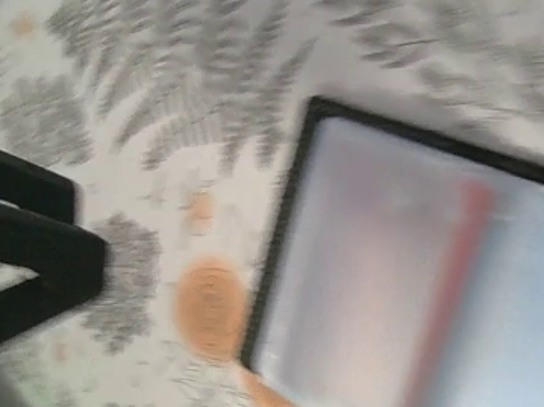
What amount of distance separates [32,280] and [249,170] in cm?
11.9

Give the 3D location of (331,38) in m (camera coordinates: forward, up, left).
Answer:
(0.235, 0.058, -0.022)

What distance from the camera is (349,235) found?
21.2 centimetres

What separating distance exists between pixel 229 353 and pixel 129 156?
0.327ft

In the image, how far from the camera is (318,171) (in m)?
0.222

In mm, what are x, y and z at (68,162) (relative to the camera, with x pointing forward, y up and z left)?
(324, 18, 94)

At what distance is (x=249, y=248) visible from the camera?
253 mm

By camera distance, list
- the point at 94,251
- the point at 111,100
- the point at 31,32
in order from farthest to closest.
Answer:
the point at 31,32 → the point at 111,100 → the point at 94,251

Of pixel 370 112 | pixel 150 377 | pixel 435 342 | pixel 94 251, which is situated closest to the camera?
pixel 94 251

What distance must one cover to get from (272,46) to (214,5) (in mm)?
35

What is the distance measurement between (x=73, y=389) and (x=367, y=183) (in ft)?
0.627

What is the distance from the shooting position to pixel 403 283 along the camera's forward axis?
0.650ft

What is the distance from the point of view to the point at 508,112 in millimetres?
192

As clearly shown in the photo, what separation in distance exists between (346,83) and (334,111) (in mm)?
12

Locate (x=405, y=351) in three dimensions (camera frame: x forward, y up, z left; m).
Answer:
(0.196, -0.046, -0.042)

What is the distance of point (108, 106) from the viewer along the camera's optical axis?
30.8cm

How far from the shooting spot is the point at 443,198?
0.628ft

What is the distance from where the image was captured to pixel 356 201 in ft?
0.692

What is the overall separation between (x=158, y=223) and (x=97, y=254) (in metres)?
0.134

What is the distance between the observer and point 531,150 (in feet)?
0.614

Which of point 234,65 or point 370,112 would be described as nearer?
point 370,112

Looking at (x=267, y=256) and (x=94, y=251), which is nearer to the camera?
(x=94, y=251)
